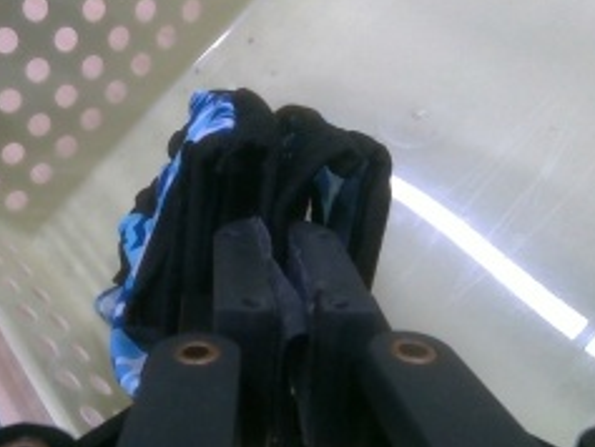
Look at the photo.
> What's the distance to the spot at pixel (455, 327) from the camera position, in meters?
0.168 m, roughly.
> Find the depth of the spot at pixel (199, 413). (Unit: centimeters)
It's roughly 5.6 cm from the lens.
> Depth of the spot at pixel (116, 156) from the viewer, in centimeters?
Estimated at 23.0 cm.
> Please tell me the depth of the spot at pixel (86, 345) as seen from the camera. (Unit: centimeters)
Looks like 18.9 cm.
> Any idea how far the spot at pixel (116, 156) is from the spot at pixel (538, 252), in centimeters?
Best guess: 16.4 cm.
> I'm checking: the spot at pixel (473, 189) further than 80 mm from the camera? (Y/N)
Y
